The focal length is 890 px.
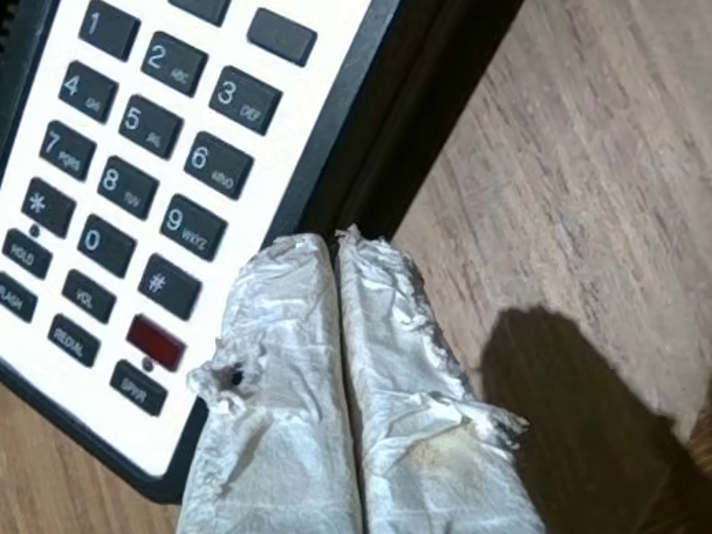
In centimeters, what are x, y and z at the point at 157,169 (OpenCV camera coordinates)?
(-4.5, -2.2, 19.8)

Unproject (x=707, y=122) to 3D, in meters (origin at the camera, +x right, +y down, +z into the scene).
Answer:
(0.071, -0.029, 0.193)

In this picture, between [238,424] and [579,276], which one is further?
[579,276]

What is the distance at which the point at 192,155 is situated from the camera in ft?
0.631

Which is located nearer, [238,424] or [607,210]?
[238,424]

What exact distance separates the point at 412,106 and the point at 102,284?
3.26 inches

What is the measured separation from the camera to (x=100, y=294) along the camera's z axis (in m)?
0.206

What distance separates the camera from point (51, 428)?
252 millimetres

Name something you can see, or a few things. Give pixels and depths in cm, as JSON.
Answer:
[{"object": "keys", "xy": [155, 121], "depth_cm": 19.6}]

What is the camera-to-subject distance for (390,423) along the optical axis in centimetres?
8.9

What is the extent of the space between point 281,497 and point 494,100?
148 mm

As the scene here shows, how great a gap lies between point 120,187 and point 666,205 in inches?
4.70

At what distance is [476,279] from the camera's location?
0.210 m

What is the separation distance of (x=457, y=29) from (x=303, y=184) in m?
0.060

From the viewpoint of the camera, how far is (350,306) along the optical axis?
10.3 cm

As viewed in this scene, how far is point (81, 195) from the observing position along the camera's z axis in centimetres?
20.7

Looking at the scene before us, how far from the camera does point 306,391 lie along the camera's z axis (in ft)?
0.294
